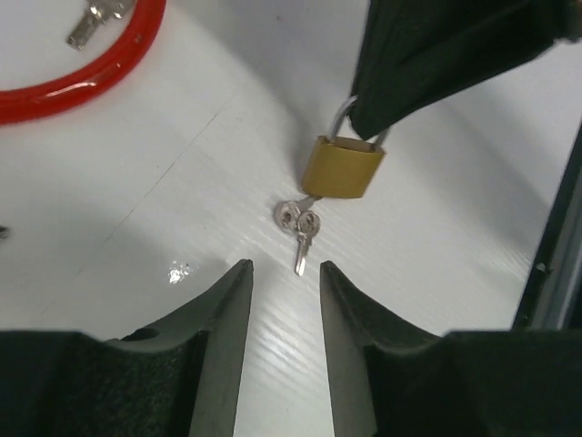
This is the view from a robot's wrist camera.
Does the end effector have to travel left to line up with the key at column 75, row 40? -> yes
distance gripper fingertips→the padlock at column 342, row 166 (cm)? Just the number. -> 6.3
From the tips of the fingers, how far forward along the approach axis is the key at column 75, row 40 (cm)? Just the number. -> 8.4
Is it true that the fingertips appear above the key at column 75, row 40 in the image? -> no
